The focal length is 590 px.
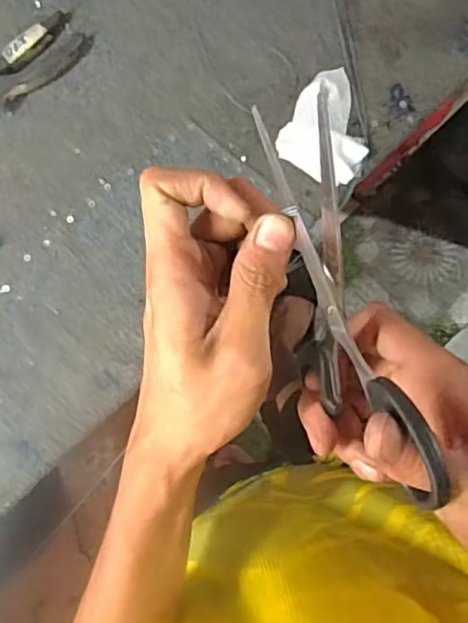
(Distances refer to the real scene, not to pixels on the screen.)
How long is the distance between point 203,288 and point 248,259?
23mm

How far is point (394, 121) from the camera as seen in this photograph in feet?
1.975

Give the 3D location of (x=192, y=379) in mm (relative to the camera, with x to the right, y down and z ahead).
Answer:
(-18, 29, 250)

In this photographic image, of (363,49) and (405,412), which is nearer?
(405,412)

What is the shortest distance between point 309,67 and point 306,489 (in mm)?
410

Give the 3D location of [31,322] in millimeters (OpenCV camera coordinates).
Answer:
(-201, 10, 572)

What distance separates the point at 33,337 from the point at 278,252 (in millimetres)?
390

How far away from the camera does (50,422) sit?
57.0 centimetres

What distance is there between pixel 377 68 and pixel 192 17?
0.195 meters

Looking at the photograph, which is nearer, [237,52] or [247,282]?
[247,282]

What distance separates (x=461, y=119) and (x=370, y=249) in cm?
36.9

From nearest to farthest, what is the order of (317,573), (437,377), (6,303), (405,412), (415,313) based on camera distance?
(405,412) → (437,377) → (317,573) → (6,303) → (415,313)

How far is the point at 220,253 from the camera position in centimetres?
27.2

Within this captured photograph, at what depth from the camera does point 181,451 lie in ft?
0.879

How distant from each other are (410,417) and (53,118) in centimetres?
49.4

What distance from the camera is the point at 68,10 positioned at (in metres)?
0.587

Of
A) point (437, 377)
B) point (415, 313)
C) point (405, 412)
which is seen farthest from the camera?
point (415, 313)

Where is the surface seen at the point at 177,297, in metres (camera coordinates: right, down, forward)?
(-0.024, -0.006, 0.248)

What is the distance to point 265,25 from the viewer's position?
23.52 inches

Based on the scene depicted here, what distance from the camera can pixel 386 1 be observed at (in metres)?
0.606

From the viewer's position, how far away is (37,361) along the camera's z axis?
57.1 centimetres

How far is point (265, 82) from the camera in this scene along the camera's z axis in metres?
0.596

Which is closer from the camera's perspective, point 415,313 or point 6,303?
point 6,303
